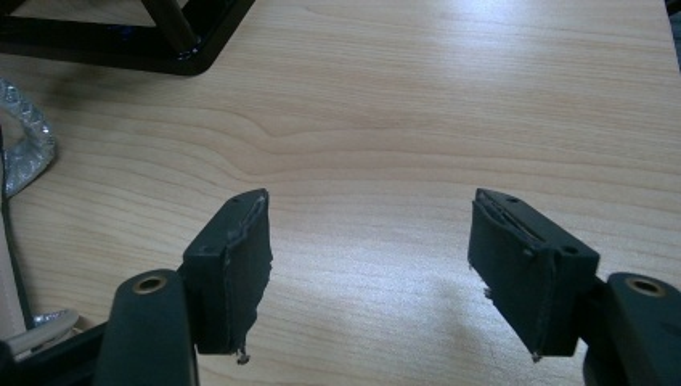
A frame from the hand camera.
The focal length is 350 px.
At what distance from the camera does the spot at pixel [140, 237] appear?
That's 17 cm.
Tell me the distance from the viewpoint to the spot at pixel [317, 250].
15 cm from the camera.
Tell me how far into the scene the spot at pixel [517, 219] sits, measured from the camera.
The depth is 8 cm.
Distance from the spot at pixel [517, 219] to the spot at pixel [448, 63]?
Around 14 cm.
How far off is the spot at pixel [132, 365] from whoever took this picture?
About 5 cm from the camera.
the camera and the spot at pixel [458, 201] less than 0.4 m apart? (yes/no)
Yes
